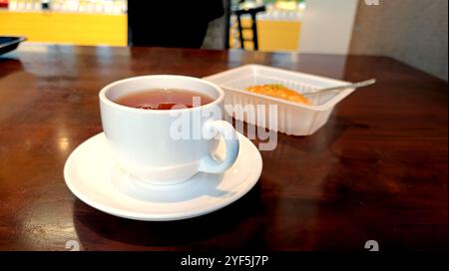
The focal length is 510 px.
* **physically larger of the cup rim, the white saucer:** The white saucer.
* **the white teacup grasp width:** 0.105 metres.
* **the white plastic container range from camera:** 0.522 metres.
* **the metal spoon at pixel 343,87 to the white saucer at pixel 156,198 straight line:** 0.287 metres.
